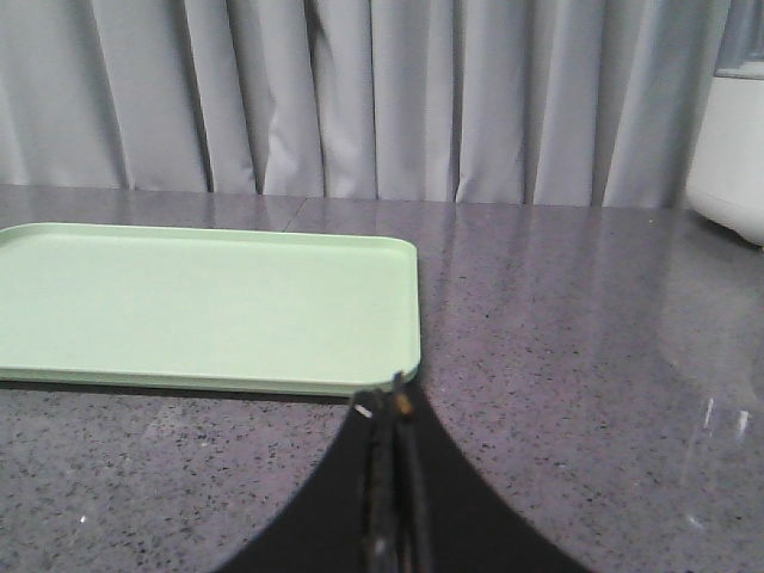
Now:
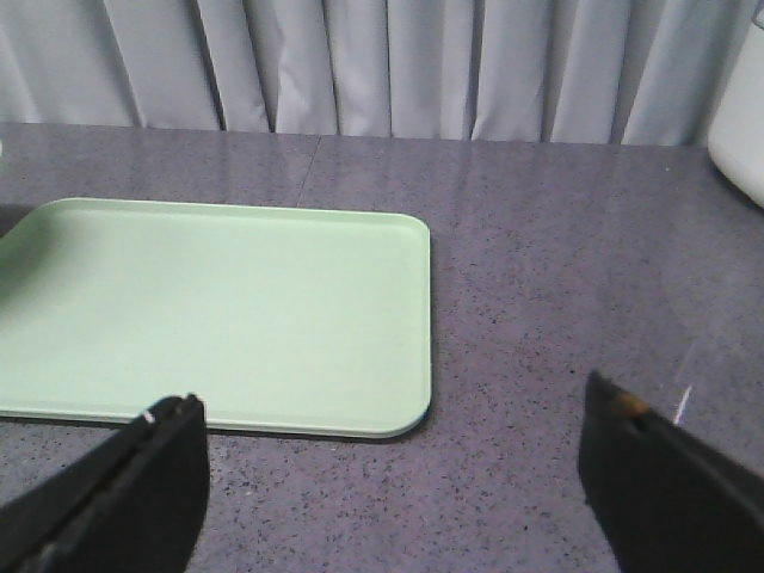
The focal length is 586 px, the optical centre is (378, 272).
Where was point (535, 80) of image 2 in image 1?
[514, 141]
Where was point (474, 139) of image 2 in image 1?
[458, 199]
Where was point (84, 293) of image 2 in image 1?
[43, 289]
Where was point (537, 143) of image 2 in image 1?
[521, 205]
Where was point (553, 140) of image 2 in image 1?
[535, 202]
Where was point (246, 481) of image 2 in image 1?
[202, 435]
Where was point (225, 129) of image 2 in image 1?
[212, 191]
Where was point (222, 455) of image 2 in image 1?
[177, 413]
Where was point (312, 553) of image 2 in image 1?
[276, 497]
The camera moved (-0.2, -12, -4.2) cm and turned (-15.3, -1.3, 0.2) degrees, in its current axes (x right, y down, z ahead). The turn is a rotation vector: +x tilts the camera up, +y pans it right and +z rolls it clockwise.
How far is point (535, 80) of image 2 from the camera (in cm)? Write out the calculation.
Match in image 1: (514, 141)
Lens distortion: small
Corrected for the turn = (514, 141) rotated by (15.3, 1.3, -0.2) degrees = (542, -40)
Parallax in y = -40 - 80 = -120 px
Pixels from centre = -40 - 272 = -312 px
Depth = (focal length * move down - pixels from centre * move ahead) / parallax = (586 * (-12) - (-312) * (-4.2)) / (-120) = (-7032 - 1310.4) / (-120) = -8342.4 / (-120) = 69.5 cm
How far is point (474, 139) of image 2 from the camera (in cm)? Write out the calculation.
Match in image 1: (458, 199)
Lens distortion: small
Corrected for the turn = (458, 199) rotated by (15.3, 1.3, -0.2) degrees = (478, 30)
Parallax in y = 30 - 139 = -109 px
Pixels from centre = 30 - 272 = -242 px
Depth = (focal length * move down - pixels from centre * move ahead) / parallax = (586 * (-12) - (-242) * (-4.2)) / (-109) = (-7032 - 1016.4) / (-109) = -8048.4 / (-109) = 73.8 cm
